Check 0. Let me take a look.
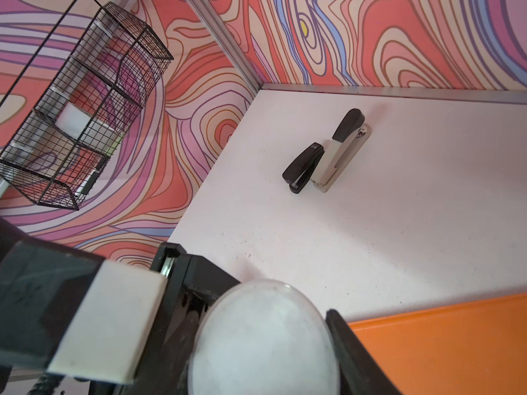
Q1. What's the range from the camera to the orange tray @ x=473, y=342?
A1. 25.4 cm

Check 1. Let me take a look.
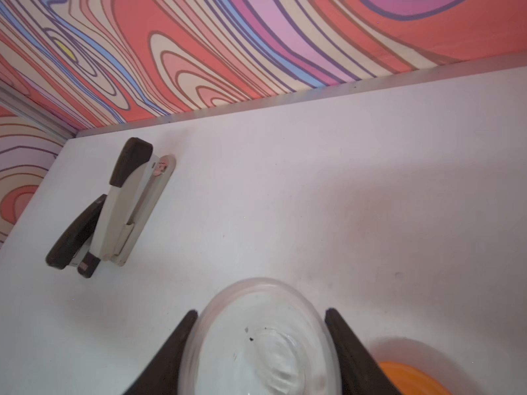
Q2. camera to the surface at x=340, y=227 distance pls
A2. 19.5 cm

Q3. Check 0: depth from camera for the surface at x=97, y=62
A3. 48.6 cm

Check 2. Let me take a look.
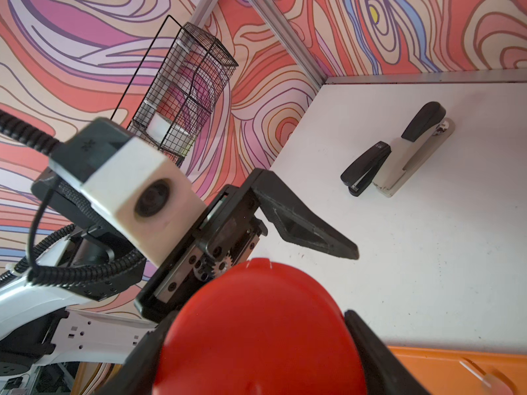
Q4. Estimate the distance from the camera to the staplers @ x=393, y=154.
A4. 37.8 cm

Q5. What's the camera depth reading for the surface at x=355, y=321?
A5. 8.4 cm

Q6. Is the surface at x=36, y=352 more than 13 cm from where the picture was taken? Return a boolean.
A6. true

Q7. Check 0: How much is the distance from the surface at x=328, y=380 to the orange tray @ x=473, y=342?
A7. 30.4 cm

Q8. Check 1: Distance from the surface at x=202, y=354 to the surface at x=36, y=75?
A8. 61.7 cm

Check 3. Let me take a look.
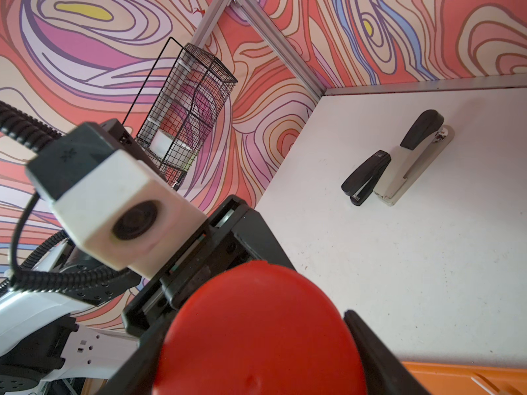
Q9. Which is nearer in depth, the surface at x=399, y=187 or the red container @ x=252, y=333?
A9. the red container @ x=252, y=333

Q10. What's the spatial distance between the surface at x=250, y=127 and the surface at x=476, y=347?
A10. 66.0 cm

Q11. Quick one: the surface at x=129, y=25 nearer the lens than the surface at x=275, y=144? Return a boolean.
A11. true

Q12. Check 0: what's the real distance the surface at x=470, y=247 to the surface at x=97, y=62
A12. 74.6 cm

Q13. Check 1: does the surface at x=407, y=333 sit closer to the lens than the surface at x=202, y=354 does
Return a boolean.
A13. false

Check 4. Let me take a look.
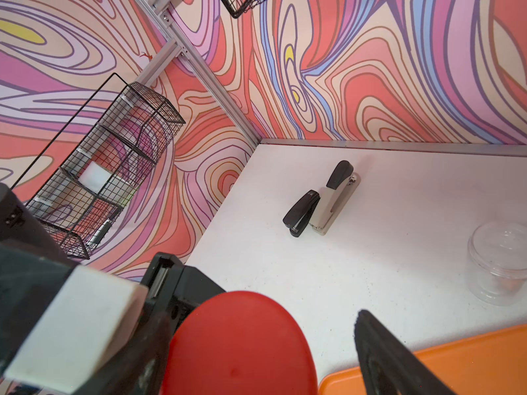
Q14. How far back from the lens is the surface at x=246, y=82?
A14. 64.7 cm

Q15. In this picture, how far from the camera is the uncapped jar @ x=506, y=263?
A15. 21.6 cm

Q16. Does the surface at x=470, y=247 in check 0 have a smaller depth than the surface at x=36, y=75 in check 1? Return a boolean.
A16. true

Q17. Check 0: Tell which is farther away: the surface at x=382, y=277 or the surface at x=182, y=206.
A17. the surface at x=182, y=206

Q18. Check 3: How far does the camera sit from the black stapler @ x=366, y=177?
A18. 41.1 cm

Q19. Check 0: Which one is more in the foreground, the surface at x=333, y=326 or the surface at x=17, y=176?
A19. the surface at x=333, y=326

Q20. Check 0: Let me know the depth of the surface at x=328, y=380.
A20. 7.1 cm

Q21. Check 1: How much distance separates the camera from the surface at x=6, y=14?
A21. 33.0 cm

